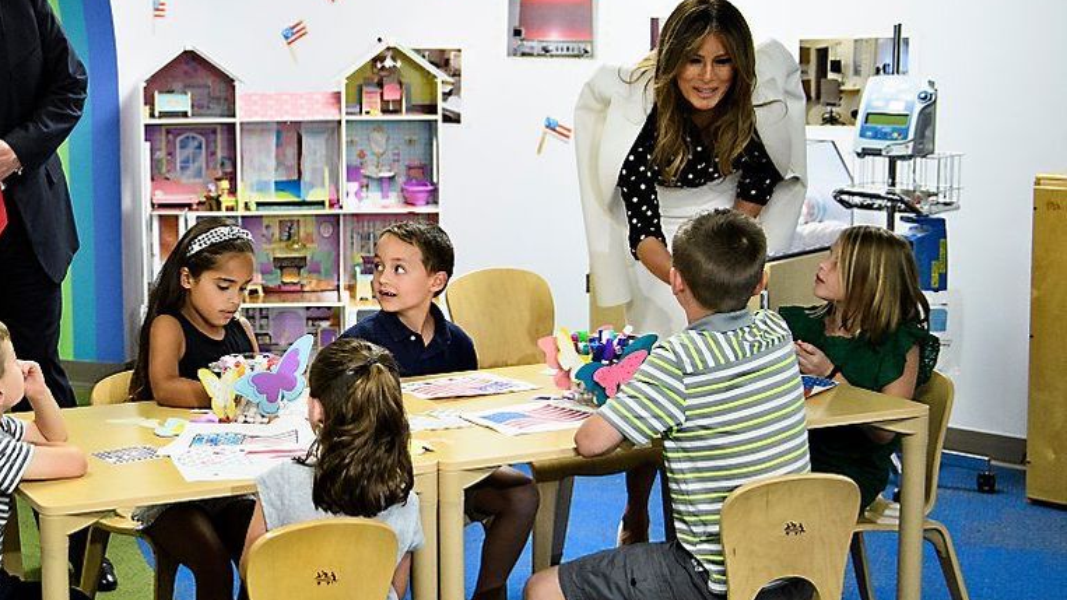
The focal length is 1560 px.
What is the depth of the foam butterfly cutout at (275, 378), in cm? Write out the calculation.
Endpoints: (234, 392), (314, 338)
Real size: about 19.8 cm
Size in the image = sqrt((314 - 234)^2 + (392 - 338)^2) = 97 px
Depth = focal length * real size / size in the image = 1560 * 19.8 / 97 = 318.4 cm
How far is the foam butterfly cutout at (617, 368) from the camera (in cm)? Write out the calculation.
Endpoints: (650, 333), (591, 403)
Real size: about 19.3 cm
Size in the image = sqrt((650 - 591)^2 + (403 - 333)^2) = 92 px
Depth = focal length * real size / size in the image = 1560 * 19.3 / 92 = 327.3 cm
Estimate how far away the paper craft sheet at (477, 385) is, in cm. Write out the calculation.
Endpoints: (408, 393), (522, 381)
Real size: about 26.1 cm
Size in the image = sqrt((522 - 408)^2 + (393 - 381)^2) = 115 px
Depth = focal length * real size / size in the image = 1560 * 26.1 / 115 = 354.1 cm
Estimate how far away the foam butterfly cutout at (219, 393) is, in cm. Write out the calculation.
Endpoints: (222, 359), (222, 421)
Real size: about 12.8 cm
Size in the image = 421 - 359 = 62 px
Depth = focal length * real size / size in the image = 1560 * 12.8 / 62 = 322.1 cm
